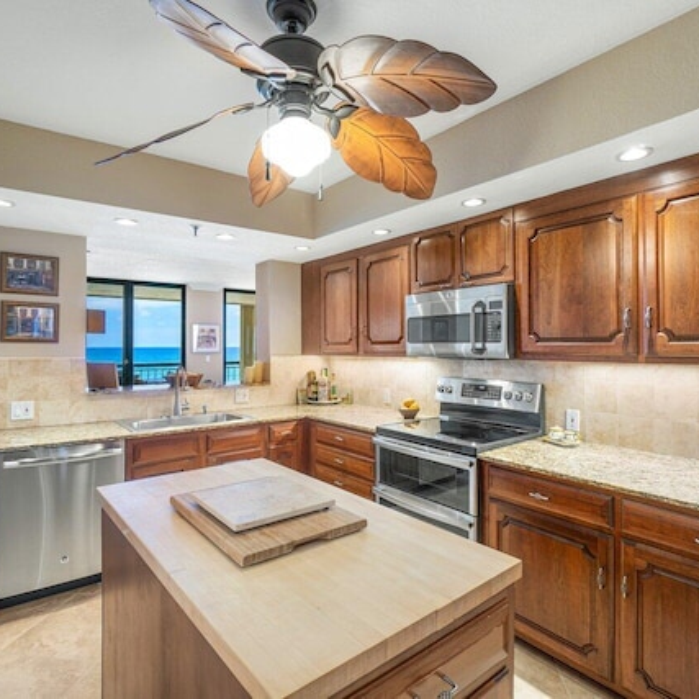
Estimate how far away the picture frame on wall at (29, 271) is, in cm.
304.5
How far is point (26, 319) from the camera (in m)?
3.037
